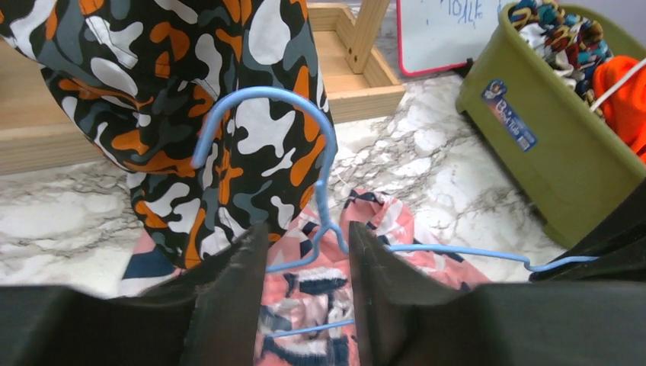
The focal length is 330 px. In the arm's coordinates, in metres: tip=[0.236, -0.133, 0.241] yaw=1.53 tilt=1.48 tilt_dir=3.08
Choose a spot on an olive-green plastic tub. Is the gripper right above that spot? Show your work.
Olive-green plastic tub: at (577, 173)
Where the gripper would land: (264, 331)
Error right in the picture: about 0.374 m
Error up in the picture: about 0.183 m
Picture right, in the arm's axes = (cos(yaw), sin(yaw)) = (cos(1.53), sin(1.53)) = (0.041, 0.999)
Picture up, in the arm's axes = (-sin(yaw), cos(yaw)) = (-0.999, 0.041)
Move = error right * picture right + error up * picture up = 0.374 * (0.041, 0.999) + 0.183 * (-0.999, 0.041) = (-0.167, 0.381) m
New position = tip + move = (0.236, -0.133) + (-0.167, 0.381) = (0.069, 0.248) m
Length of the move = sqrt((-0.167)^2 + 0.381^2) = 0.416 m
Lined up (within 0.02 m)? 0.416 >= 0.02, so no
